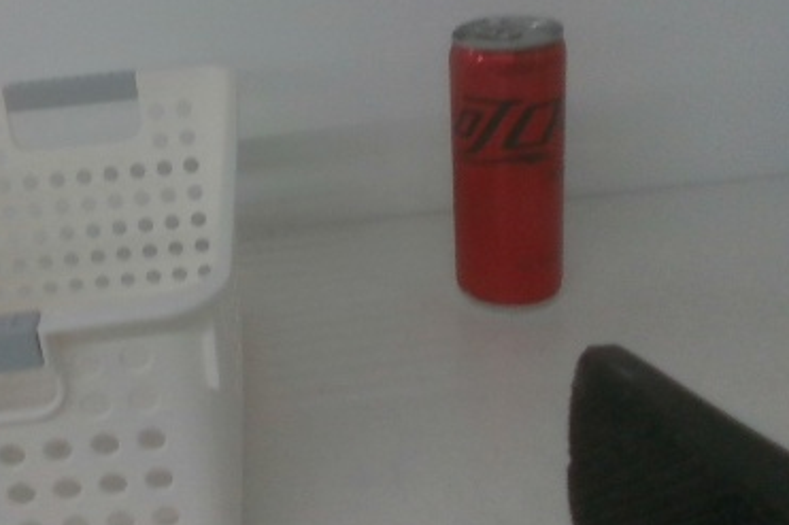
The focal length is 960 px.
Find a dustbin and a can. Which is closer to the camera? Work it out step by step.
Dustbin: pixel (101, 224), depth ≈ 54.4 cm
Can: pixel (507, 158), depth ≈ 46.6 cm
Depths: 46.6 < 54.4
Closer: can
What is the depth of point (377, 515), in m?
0.39
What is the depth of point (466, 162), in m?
0.48
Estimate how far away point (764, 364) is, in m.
0.45
